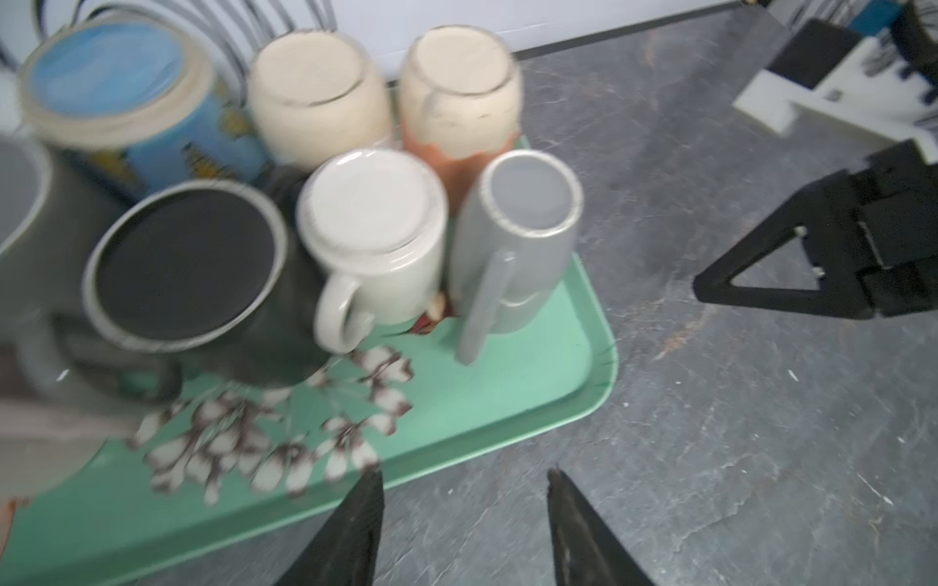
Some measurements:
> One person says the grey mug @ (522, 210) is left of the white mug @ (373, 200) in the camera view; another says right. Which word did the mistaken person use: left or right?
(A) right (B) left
(B)
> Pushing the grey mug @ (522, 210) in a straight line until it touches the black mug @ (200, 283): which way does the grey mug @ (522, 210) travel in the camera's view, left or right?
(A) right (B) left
(B)
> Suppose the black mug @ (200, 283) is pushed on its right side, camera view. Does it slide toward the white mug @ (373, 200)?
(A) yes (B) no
(B)
